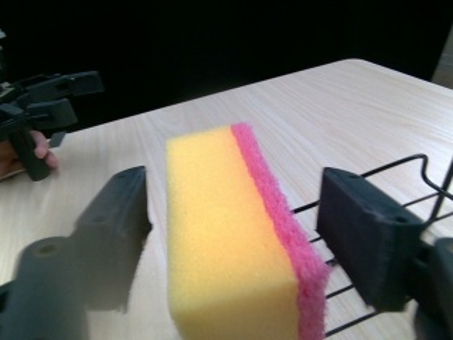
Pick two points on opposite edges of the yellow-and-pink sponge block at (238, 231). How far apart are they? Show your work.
Real size ≈ 3.0 cm
Opposite edges: (167, 232), (301, 231)
Size in pixels = √((301 − 167)² + (232 − 231)²) = 134 px
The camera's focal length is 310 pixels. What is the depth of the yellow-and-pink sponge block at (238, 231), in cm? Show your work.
Distance from the camera = focal length × real size ÷ size in pixels = 310 × 3.0 ÷ 134 = 6.9 cm
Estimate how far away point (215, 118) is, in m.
0.432
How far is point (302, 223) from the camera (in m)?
0.254
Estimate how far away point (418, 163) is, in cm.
29.0
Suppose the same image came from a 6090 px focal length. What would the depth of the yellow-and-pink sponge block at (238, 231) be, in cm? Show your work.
Distance from the camera = focal length × real size ÷ size in pixels = 6090 × 3.0 ÷ 134 = 136.3 cm
